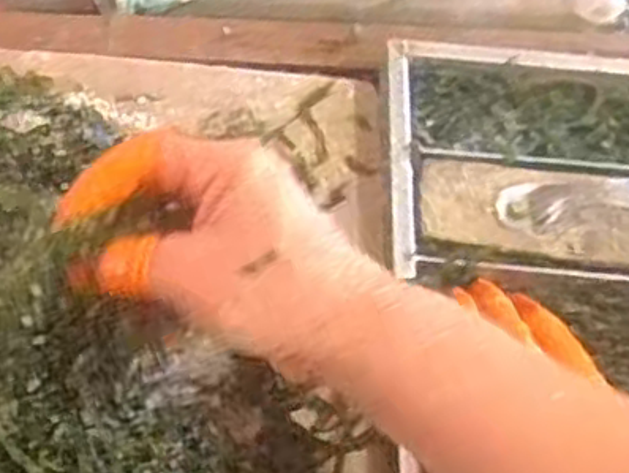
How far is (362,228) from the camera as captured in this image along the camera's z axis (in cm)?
48.9

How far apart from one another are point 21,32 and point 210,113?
13.5cm

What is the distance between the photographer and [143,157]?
35.7 cm

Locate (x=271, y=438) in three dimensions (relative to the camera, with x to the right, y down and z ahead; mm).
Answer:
(-20, 91, 424)

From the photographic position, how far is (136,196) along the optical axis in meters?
0.359

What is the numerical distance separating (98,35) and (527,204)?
26.1 centimetres

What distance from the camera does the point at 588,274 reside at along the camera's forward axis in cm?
48.5

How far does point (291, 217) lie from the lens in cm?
34.3

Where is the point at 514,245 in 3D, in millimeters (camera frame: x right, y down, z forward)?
(96, 5, 480)

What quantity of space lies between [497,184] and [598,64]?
0.360 ft

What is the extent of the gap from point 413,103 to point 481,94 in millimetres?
39

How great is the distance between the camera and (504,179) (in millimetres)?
498

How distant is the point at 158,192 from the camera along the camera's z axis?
35.8cm

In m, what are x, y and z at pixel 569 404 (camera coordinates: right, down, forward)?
(0.078, 0.052, 0.308)

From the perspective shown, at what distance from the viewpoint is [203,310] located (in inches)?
13.16

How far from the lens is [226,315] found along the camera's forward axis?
0.333 metres
